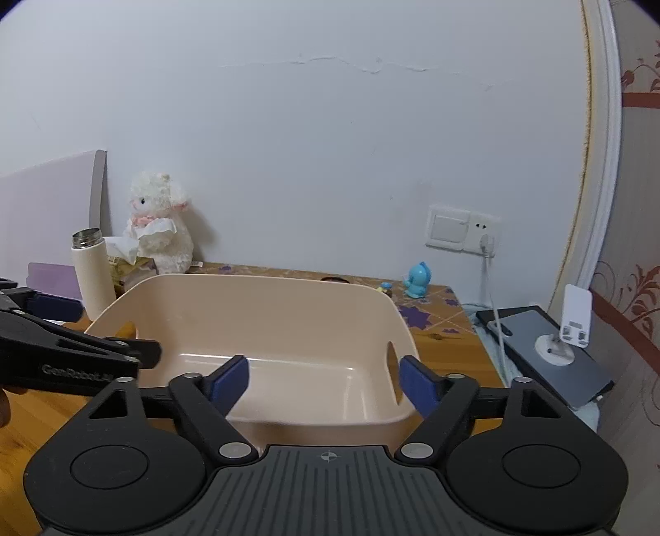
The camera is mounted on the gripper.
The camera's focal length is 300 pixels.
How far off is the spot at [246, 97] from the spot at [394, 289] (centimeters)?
That's roughly 51.1cm.
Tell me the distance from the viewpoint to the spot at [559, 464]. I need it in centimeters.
The camera is 4.2cm from the spot at [559, 464].
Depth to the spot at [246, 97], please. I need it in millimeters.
Its depth is about 528mm.
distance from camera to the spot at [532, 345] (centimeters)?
52.7cm or so.
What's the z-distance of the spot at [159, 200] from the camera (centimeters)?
Roughly 53.4cm from the viewpoint.
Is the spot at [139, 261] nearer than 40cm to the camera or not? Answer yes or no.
no
